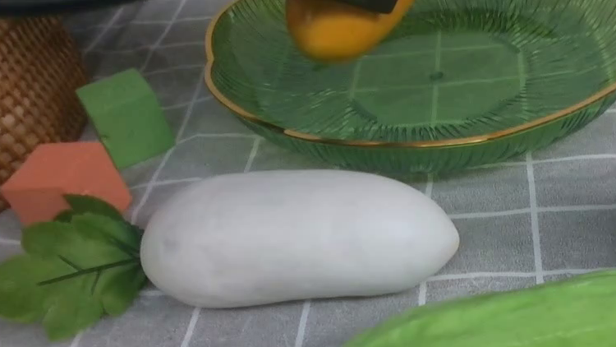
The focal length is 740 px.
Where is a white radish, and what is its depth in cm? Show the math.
Location: (298, 234)
Edge pixels: (141, 248), (452, 222)
Span in the image = √((452 - 141)² + (248 - 222)²) = 312 px
Real span ≈ 12.5 cm
Distance = focal length · real span / span in the image = 740 · 12.5 / 312 = 29.6 cm
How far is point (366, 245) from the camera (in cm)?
28.2
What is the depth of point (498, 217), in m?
0.337
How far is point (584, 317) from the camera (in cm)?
22.9
